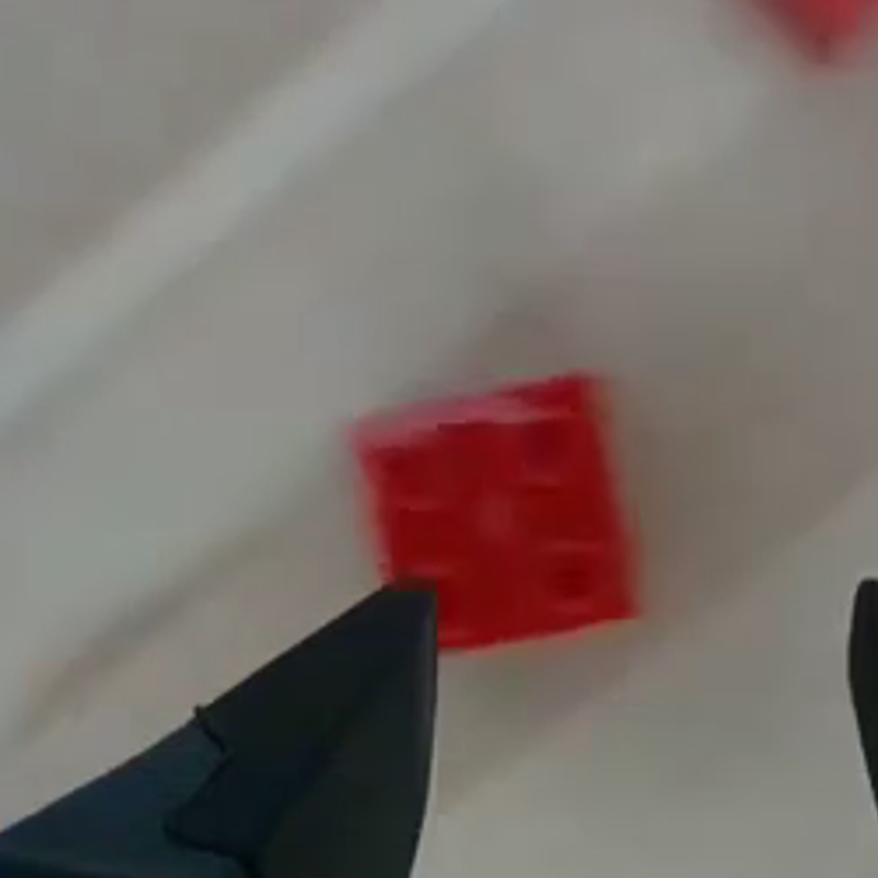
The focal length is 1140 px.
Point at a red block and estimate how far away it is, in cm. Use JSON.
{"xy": [487, 466], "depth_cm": 14.1}
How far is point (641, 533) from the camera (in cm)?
16.0
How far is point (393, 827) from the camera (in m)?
0.092
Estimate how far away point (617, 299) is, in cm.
15.8
